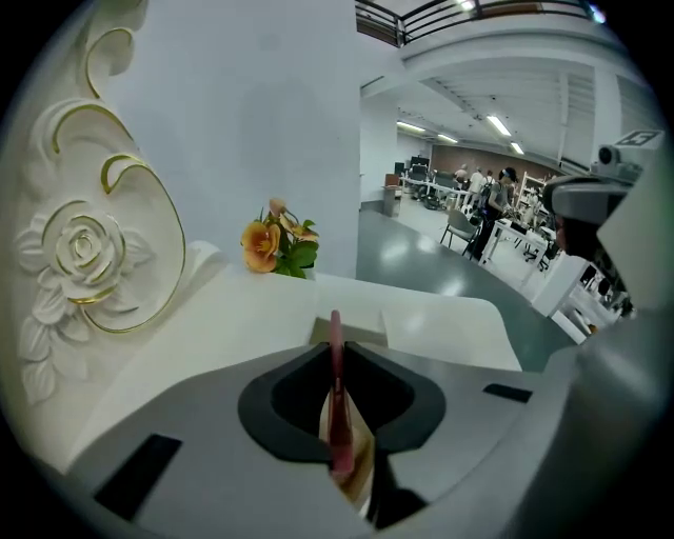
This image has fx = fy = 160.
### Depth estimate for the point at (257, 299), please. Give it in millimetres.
142 millimetres.

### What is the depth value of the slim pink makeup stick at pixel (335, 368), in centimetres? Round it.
10 centimetres.

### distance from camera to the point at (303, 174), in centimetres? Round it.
37 centimetres.

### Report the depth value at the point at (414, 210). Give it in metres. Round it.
3.63 metres.

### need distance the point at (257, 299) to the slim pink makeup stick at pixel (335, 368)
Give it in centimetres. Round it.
10 centimetres.

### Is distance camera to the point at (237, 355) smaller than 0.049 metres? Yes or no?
No.

